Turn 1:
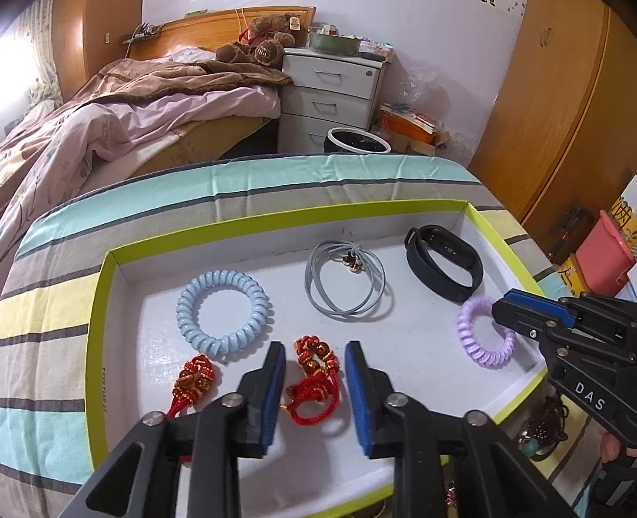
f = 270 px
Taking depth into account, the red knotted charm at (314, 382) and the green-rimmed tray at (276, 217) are 9.9cm apart.
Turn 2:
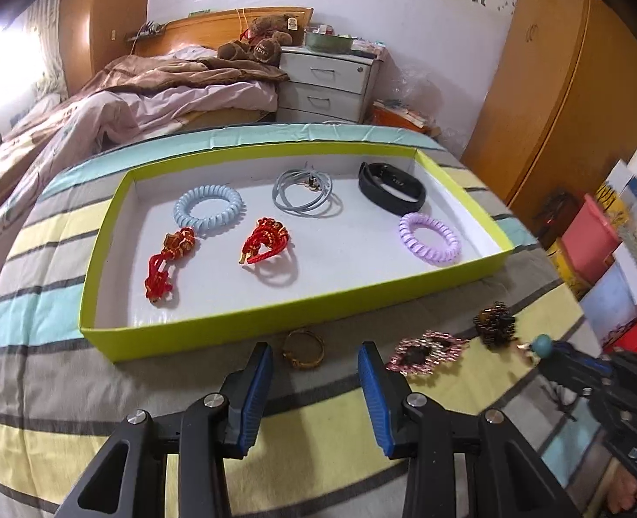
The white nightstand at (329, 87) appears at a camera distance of 97.6cm.
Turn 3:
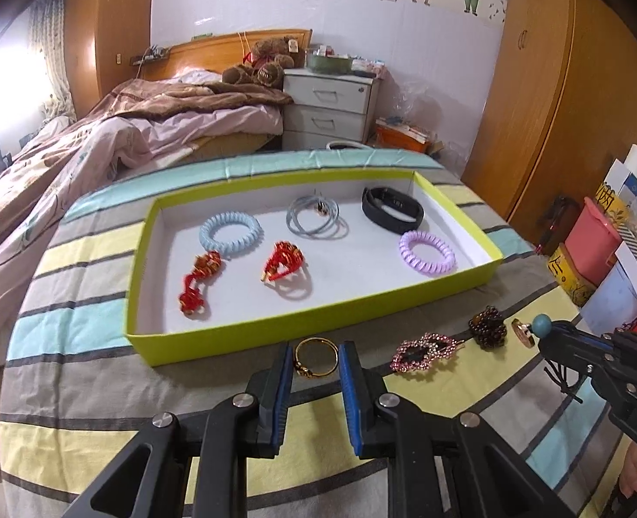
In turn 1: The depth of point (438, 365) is 13.7cm.
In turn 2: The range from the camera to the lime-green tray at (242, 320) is 11.0cm.
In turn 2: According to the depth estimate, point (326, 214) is 20.3cm from the camera.
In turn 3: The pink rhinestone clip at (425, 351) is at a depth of 15.3cm.
